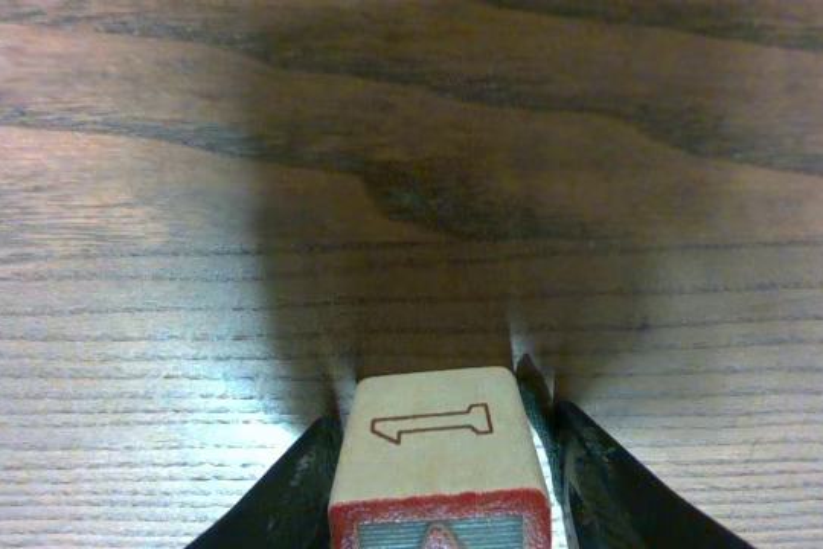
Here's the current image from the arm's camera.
The distance from the gripper fingertips to the block is what? Roughly is fine.
Approximately 3 cm
